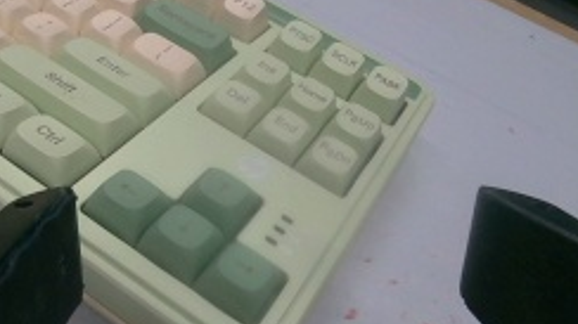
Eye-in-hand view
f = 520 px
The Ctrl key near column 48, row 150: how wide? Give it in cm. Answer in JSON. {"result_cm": 2.2}
